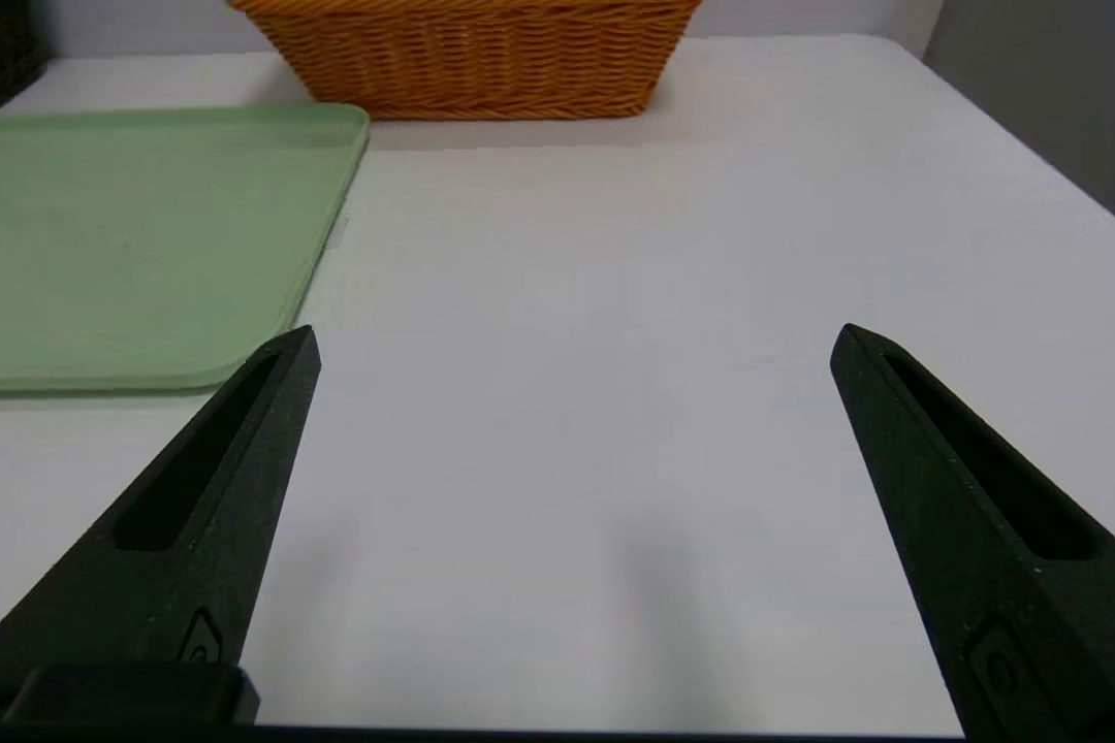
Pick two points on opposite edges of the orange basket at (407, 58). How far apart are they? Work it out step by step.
True size ≈ 23.5 cm
Edges: (287, 59), (666, 59)
Apparent size = 666 - 287 = 379 px
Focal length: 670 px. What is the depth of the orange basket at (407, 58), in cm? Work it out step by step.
Distance = focal length * true size / apparent size = 670 * 23.5 / 379 = 41.5 cm
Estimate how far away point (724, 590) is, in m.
0.197
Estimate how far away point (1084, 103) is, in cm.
62.2
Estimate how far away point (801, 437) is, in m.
0.239
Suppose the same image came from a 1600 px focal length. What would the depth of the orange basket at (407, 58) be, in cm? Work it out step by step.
Distance = focal length * true size / apparent size = 1600 * 23.5 / 379 = 99.2 cm
